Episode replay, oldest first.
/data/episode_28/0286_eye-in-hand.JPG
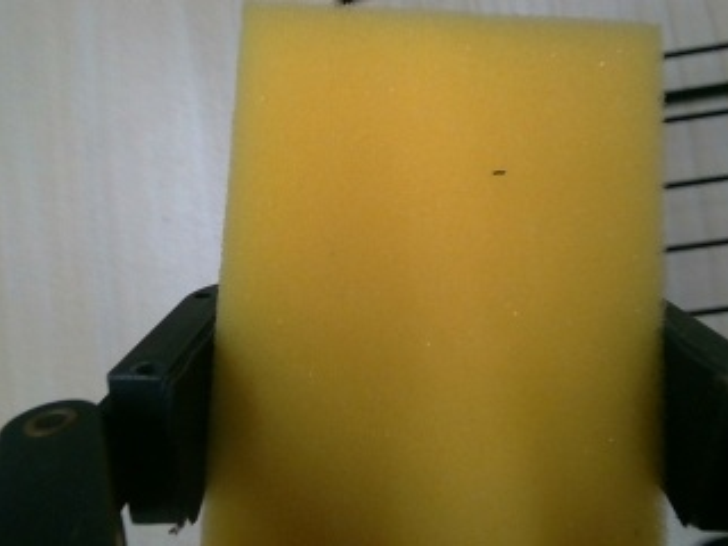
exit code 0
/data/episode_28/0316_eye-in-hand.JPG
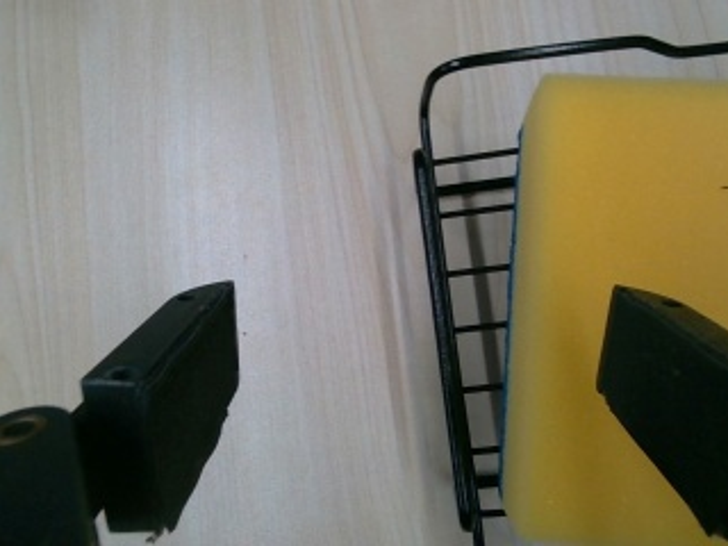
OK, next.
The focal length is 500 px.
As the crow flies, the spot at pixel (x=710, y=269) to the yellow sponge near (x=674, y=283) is 0.9 centimeters.
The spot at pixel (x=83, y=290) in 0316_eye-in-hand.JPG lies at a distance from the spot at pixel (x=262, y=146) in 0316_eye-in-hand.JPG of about 9.2 centimeters.
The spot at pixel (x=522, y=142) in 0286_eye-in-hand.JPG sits 6.6 centimeters from the camera.
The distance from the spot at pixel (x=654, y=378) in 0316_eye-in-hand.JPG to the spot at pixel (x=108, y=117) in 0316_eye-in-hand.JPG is 21.7 centimeters.
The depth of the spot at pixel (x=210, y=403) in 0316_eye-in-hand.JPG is 8.1 centimeters.
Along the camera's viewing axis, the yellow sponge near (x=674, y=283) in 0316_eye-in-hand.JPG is 11.1 centimeters out.
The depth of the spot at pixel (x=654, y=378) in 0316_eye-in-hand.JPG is 7.5 centimeters.
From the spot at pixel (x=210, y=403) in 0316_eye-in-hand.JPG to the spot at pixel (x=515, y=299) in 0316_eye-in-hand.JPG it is 7.9 centimeters.
